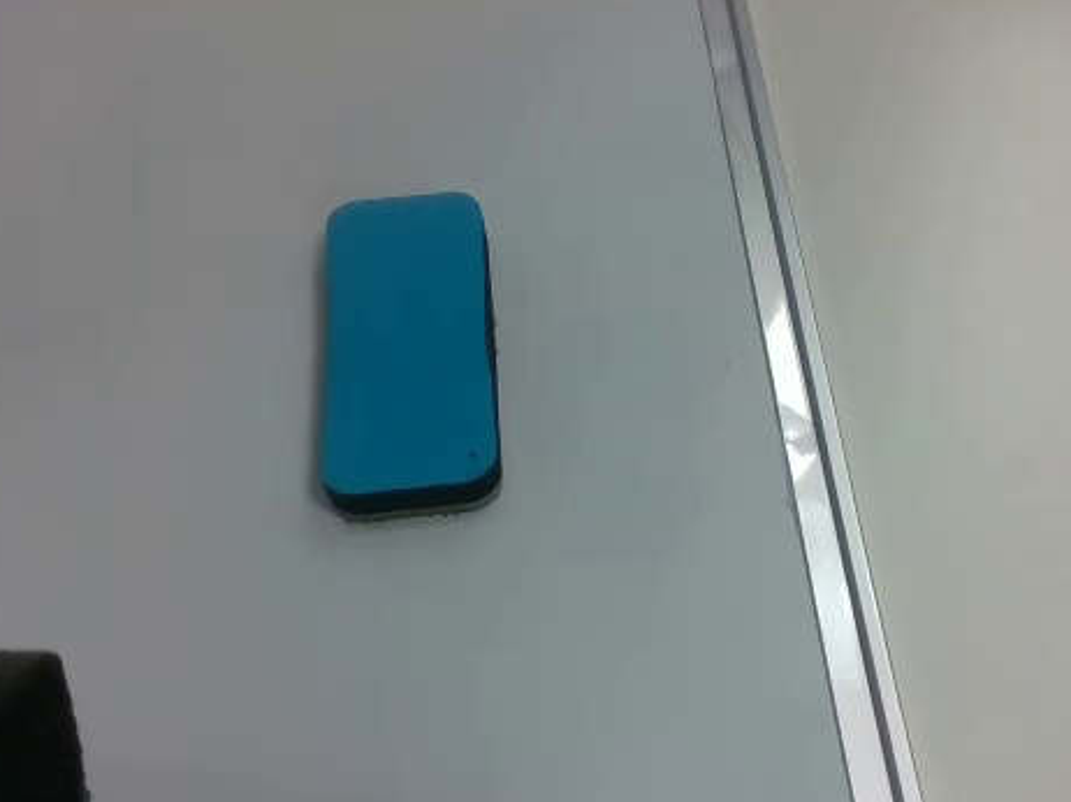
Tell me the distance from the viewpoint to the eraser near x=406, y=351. Around 42.7 centimetres.
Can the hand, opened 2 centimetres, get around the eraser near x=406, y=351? No
